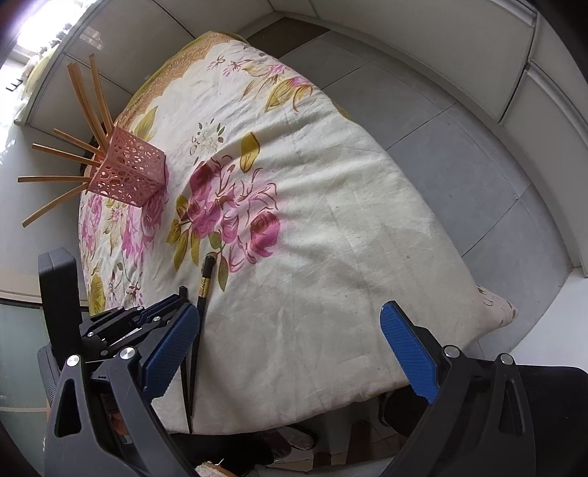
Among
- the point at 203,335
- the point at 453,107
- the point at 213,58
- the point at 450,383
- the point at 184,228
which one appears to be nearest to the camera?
the point at 450,383

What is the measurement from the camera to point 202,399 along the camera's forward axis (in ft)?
0.64

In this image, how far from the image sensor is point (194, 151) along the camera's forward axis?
26.4 cm

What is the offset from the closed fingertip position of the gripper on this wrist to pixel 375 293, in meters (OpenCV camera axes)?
(0.060, -0.001, 0.021)

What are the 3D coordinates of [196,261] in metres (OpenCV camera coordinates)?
(-0.099, 0.019, 0.226)

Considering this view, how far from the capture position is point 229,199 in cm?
22.0

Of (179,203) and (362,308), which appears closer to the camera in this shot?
(362,308)

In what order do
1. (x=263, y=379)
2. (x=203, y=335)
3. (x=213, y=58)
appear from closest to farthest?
1. (x=263, y=379)
2. (x=203, y=335)
3. (x=213, y=58)

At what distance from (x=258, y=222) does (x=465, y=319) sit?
0.618ft

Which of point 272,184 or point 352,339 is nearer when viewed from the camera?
point 352,339

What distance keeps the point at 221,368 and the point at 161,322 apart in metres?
0.07

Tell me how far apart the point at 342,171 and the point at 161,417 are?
39.0cm

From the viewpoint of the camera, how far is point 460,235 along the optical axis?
388 millimetres

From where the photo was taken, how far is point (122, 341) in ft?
0.43

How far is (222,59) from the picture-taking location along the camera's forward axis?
29.6cm

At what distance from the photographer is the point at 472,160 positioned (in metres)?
0.39

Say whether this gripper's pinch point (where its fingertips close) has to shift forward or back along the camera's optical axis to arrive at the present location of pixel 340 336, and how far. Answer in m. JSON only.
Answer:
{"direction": "forward", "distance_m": 0.025}

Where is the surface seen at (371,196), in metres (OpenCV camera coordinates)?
(0.062, -0.036, 0.163)

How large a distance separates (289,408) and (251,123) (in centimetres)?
29.1

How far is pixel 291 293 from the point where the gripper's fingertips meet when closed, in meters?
0.05

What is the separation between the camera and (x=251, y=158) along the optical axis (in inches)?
8.42

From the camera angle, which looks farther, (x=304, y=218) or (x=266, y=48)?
(x=266, y=48)

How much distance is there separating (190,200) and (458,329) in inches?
11.51

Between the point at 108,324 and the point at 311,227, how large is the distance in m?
0.21

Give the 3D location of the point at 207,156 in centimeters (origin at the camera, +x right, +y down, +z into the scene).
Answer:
(-10.0, -10.4, 24.9)

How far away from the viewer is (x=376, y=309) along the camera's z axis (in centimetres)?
14.8

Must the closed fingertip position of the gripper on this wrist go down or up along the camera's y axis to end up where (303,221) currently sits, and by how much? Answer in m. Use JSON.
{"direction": "up", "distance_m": 0.054}
